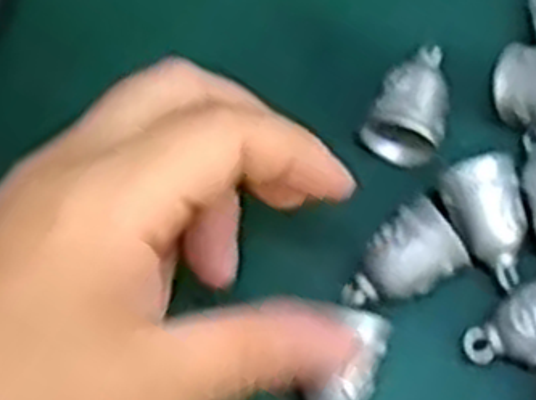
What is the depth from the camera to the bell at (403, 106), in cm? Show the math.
Edge pixels: (439, 46), (385, 161)
Real span across the line of sight ≈ 3.9 cm
Span in the image = sqrt((439 - 385)^2 + (161 - 46)^2) = 127 px
Focal length ≈ 1180 px
Distance = focal length * real span / span in the image = 1180 * 3.9 / 127 = 36.2 cm
